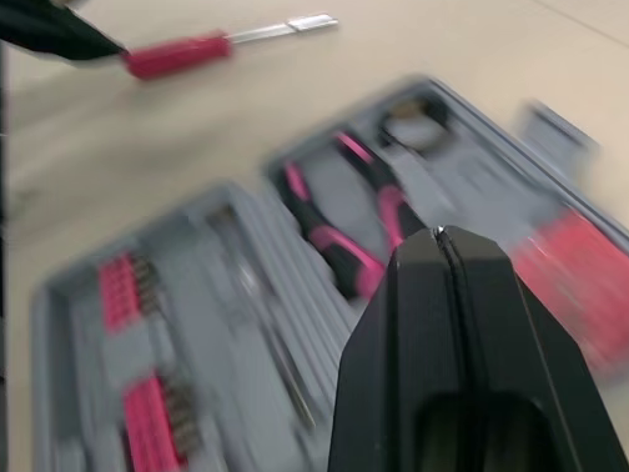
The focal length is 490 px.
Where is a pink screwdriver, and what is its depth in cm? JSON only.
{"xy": [177, 55], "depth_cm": 40.0}
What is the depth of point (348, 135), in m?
0.29
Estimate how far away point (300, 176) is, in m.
0.27
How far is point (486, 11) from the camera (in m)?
0.37
